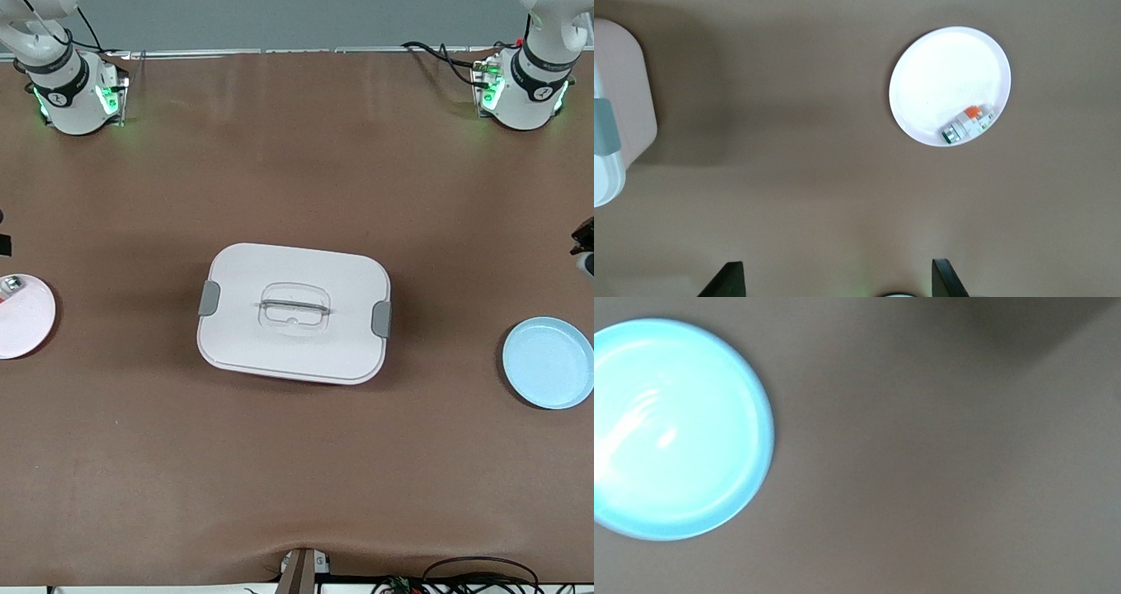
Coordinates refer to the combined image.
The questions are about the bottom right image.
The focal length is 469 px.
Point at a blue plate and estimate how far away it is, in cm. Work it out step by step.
Location: (655, 430)
Opposite edges: (657, 319), (657, 540)
Size in the image = 540 - 319 = 221 px
True size ≈ 18.7 cm
Distance = focal length * true size / size in the image = 469 * 18.7 / 221 = 39.7 cm
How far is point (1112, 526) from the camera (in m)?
0.523
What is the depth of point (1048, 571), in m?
0.526
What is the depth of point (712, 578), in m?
0.458
